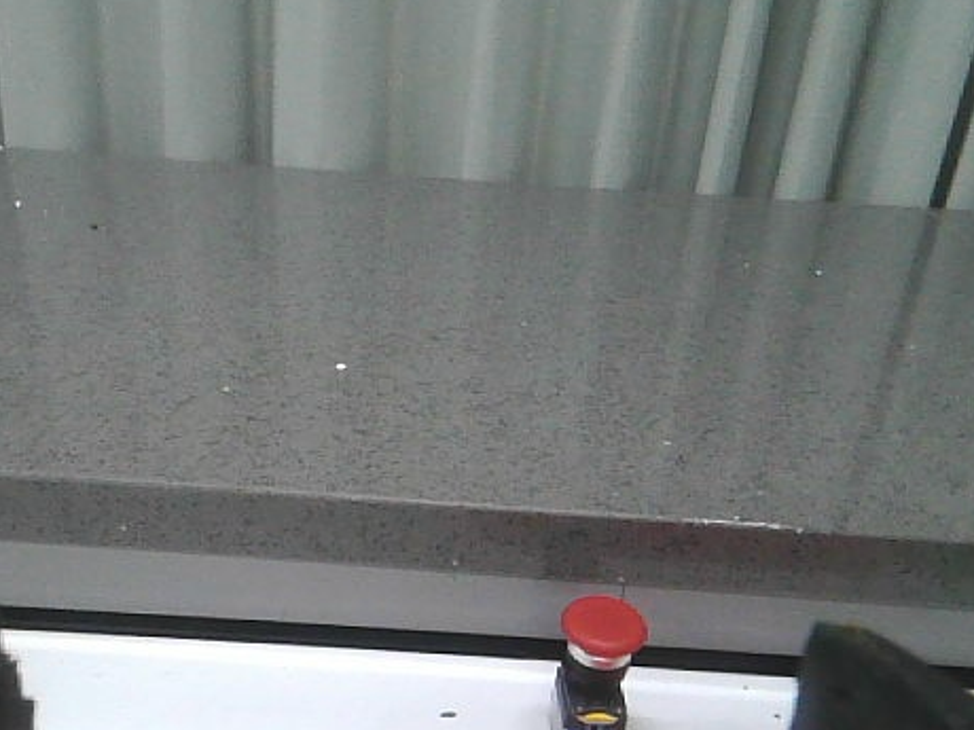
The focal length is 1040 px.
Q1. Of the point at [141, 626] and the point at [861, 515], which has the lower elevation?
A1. The point at [141, 626] is lower.

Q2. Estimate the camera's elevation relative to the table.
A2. It's 36.0 centimeters up.

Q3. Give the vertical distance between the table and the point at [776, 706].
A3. It's 0.0 centimeters up.

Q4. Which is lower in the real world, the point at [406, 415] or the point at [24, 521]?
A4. It's the point at [24, 521].

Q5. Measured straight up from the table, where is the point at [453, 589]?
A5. It's 4.0 centimeters up.

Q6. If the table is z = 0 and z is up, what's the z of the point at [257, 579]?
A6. Its height is 3.8 centimeters.

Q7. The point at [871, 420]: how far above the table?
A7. It's 9.7 centimeters up.

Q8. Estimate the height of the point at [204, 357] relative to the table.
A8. Its height is 9.8 centimeters.

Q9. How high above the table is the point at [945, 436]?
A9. It's 9.8 centimeters up.

